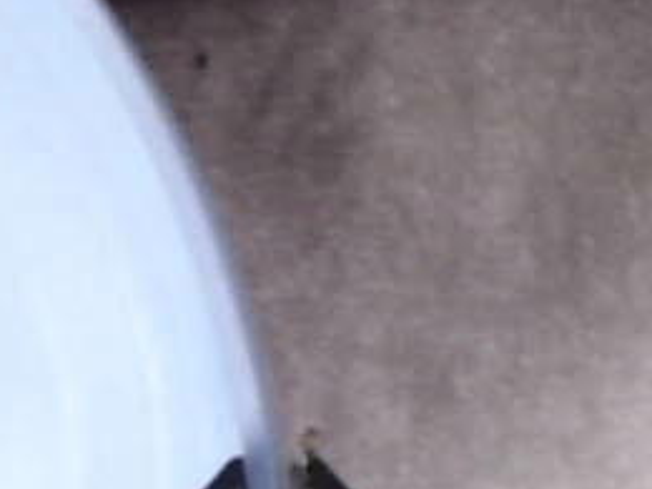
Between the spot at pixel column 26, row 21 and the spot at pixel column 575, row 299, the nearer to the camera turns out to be the spot at pixel column 26, row 21.
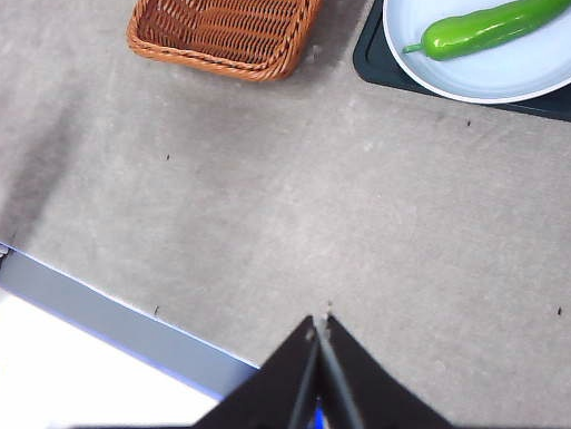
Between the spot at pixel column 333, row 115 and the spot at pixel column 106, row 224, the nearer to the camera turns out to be the spot at pixel column 333, row 115.
